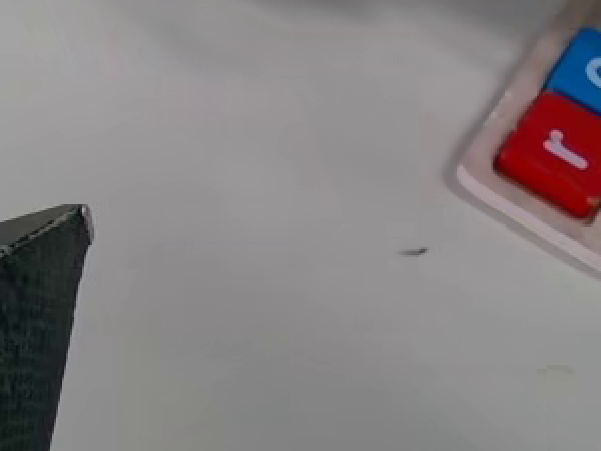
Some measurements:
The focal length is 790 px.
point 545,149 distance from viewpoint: 22.7 centimeters
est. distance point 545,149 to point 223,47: 10.1 centimeters
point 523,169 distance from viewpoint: 22.4 centimeters
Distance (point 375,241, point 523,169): 4.8 centimeters
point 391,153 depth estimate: 23.0 centimeters
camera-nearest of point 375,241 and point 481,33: Point 375,241
